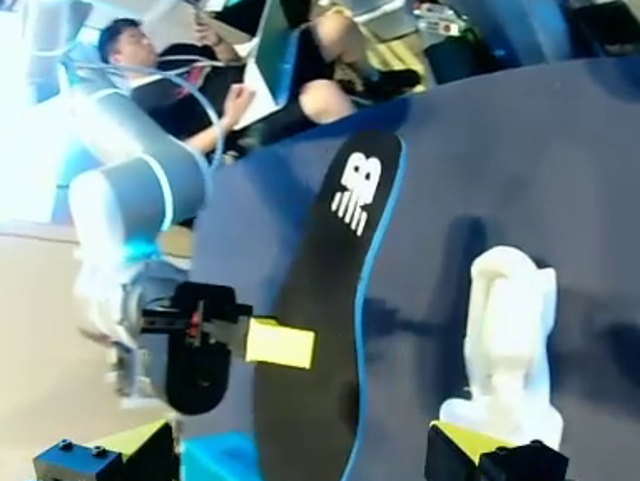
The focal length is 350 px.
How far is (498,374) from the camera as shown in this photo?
283mm

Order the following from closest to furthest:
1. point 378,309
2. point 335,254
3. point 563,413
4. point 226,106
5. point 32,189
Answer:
1. point 335,254
2. point 563,413
3. point 378,309
4. point 226,106
5. point 32,189

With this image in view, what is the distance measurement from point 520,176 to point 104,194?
483mm

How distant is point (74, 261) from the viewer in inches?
69.94

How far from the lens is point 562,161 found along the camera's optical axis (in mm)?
353

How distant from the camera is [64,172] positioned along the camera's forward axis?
149.4 centimetres

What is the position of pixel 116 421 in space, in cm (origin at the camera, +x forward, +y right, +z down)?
(197.2, -146.1, 124.7)

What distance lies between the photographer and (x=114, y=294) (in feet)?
0.987

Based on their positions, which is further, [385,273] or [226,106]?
[226,106]

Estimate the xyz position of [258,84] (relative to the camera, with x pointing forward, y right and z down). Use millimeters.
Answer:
(1193, -215, -577)

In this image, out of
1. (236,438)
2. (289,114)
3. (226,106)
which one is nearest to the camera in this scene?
(236,438)

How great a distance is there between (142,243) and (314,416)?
11.74 inches

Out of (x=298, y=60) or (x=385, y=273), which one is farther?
(x=298, y=60)

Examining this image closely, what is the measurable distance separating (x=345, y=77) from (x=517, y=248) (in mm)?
1332

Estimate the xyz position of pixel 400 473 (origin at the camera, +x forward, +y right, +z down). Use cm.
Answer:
(41.2, 11.9, 32.4)

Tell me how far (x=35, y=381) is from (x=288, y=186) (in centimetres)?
217.2

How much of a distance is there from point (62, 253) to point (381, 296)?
203.3cm

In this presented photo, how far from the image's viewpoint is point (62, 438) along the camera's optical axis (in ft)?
5.452

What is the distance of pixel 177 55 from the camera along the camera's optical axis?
1.266m

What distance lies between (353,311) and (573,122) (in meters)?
0.392

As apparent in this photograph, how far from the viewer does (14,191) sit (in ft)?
4.124

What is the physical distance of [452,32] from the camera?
3.086 ft

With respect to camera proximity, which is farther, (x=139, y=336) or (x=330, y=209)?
(x=139, y=336)
